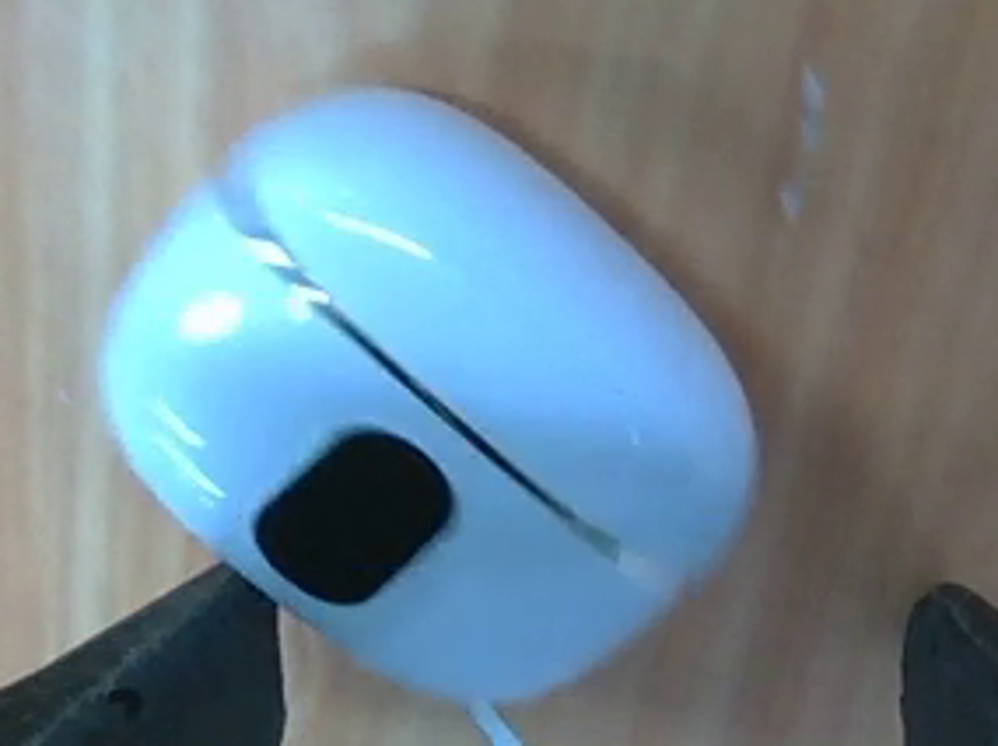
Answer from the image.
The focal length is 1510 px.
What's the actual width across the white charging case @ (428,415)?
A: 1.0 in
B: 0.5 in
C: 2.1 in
C: 2.1 in
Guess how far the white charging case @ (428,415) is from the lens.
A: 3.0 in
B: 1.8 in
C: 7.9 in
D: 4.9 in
D: 4.9 in
